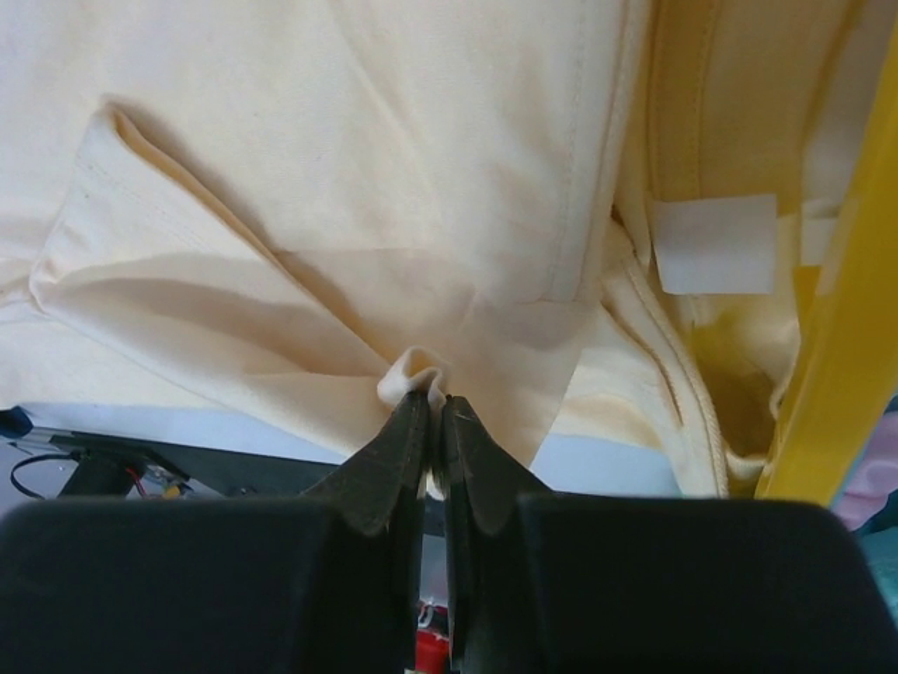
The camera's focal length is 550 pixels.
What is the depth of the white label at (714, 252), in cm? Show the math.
True span ≈ 2.4 cm
Edges: (713, 198), (716, 292)
Span in the image = √((716 − 713)² + (292 − 198)²) = 94 px
Depth = focal length × true span / span in the image = 550 × 2.4 / 94 = 14.0 cm
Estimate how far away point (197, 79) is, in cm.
15.2
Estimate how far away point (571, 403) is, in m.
0.221
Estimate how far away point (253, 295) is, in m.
0.217
